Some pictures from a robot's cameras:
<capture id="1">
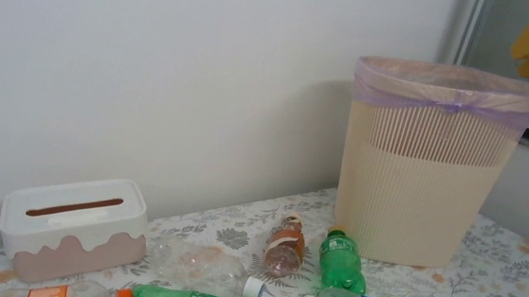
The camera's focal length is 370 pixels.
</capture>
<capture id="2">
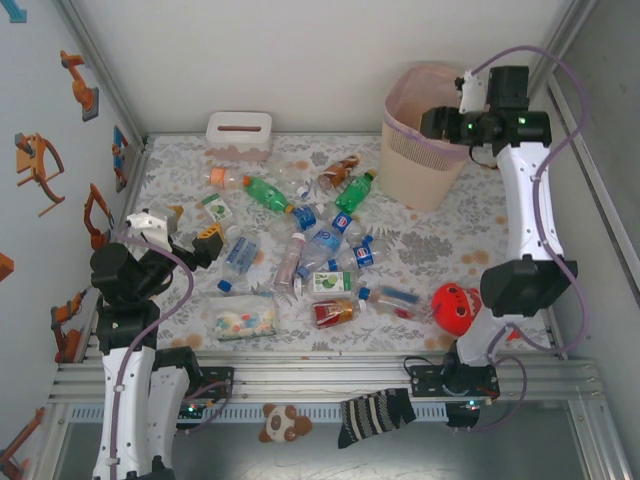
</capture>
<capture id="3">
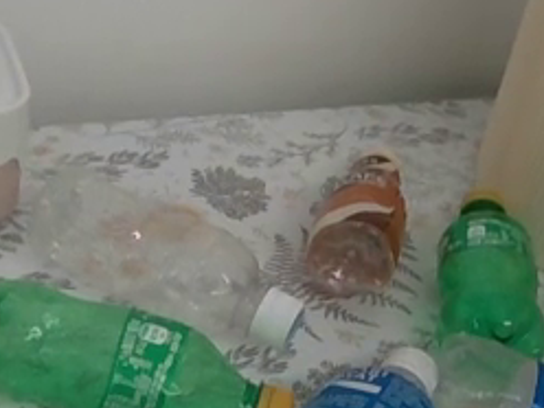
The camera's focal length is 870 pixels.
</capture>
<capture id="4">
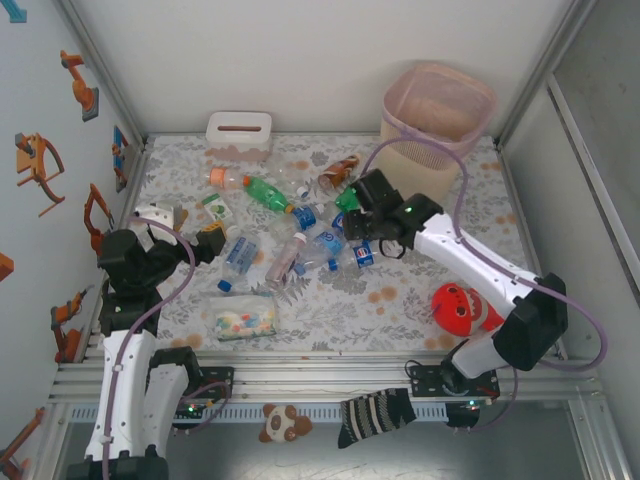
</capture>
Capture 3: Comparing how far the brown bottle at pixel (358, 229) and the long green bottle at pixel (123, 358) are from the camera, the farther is the brown bottle.
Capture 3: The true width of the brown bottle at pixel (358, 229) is 6 cm.
